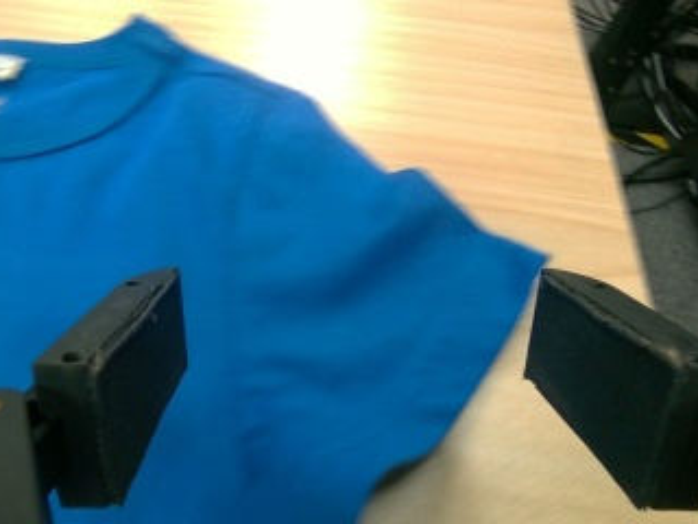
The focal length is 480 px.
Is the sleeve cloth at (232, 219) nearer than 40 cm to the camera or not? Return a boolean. true
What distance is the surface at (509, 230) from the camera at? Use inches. 6.8 in
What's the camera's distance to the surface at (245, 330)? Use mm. 141 mm
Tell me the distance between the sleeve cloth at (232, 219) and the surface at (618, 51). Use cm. 142.2 cm
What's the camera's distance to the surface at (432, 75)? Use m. 0.217 m
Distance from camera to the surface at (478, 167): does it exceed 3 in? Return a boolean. true
